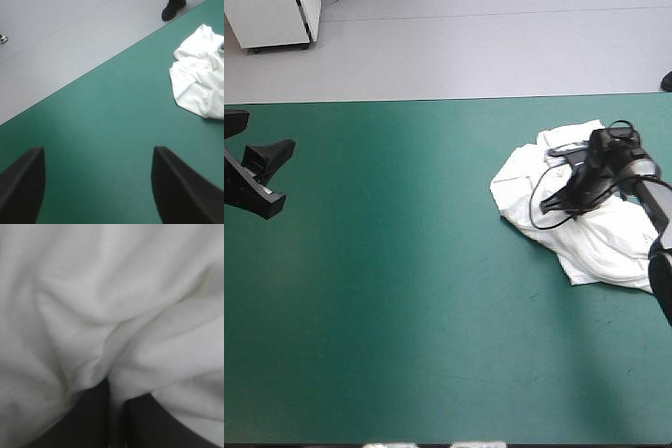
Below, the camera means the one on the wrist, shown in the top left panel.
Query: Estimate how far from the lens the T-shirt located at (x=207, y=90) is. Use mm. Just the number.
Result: 626
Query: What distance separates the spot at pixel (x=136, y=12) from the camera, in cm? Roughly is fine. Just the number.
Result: 235
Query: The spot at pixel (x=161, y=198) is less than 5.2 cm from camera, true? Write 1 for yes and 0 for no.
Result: 0
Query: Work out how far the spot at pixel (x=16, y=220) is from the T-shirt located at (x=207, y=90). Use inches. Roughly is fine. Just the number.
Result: 24
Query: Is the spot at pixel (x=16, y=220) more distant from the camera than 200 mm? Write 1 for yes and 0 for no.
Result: 0
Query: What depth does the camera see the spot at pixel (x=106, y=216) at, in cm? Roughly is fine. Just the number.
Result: 51
